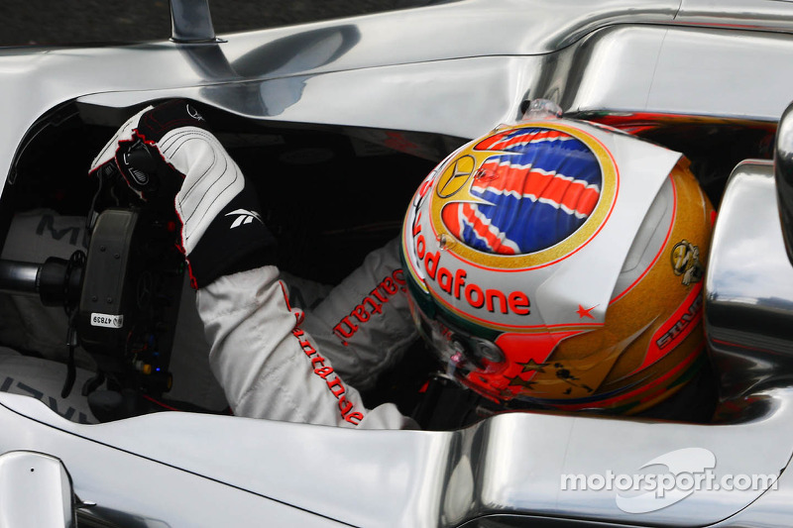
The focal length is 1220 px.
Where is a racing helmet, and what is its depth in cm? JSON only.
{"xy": [562, 265], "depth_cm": 103.6}
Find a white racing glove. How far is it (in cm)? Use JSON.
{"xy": [198, 183], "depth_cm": 125.3}
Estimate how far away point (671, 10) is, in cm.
129.5
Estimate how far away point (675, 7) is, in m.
1.298
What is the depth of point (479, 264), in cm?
106.6
